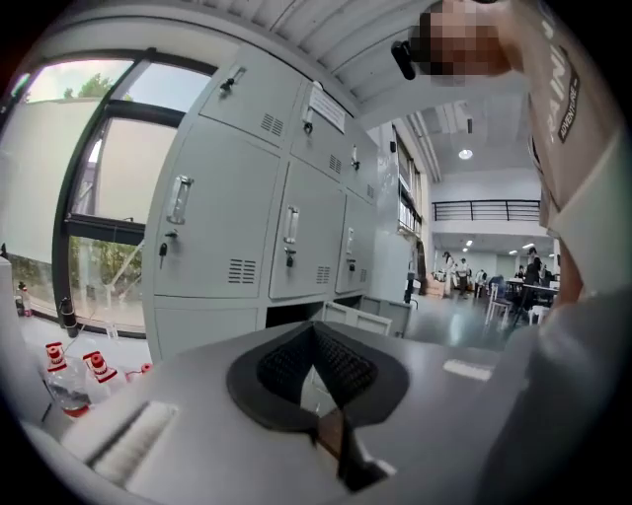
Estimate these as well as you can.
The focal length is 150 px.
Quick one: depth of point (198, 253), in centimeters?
Estimated at 28.6cm.

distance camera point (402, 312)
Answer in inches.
Somewhere near 24.7in.

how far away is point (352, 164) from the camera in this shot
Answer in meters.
Looks like 0.624m.

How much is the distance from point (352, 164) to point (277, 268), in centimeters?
I'd say 57.4cm.

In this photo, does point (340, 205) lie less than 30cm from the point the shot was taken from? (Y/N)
N

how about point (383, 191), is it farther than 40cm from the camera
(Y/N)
Y

